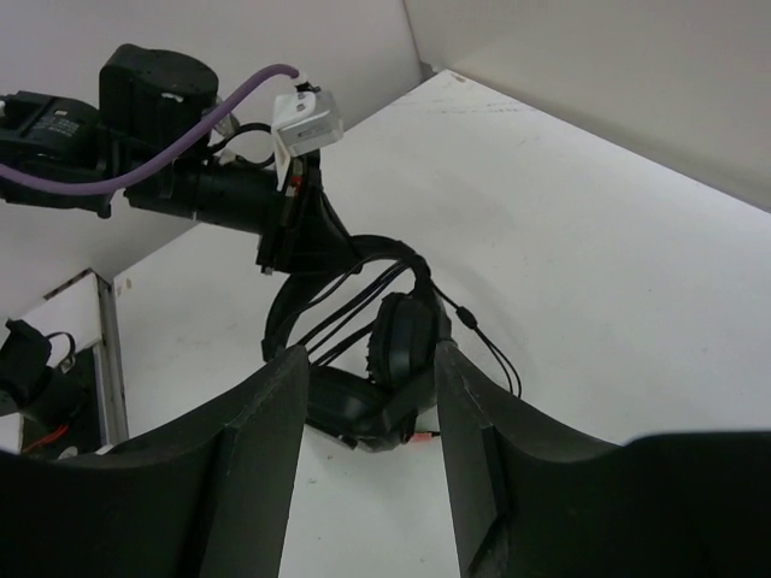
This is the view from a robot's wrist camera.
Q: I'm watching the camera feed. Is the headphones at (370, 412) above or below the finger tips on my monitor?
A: In the image, the headphones at (370, 412) is below the finger tips.
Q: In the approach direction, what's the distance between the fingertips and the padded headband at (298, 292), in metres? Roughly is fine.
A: Still 0.20 metres.
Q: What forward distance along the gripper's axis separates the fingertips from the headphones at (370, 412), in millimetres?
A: Around 64 millimetres to go.
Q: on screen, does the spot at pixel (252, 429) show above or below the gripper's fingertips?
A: The spot at pixel (252, 429) appears below the gripper's fingertips in the photo.
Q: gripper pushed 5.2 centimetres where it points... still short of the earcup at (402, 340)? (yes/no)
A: Yes
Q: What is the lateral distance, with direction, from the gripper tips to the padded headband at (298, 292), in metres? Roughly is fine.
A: Maybe 0.08 metres left.
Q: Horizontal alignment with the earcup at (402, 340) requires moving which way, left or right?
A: Right, judging by the image.
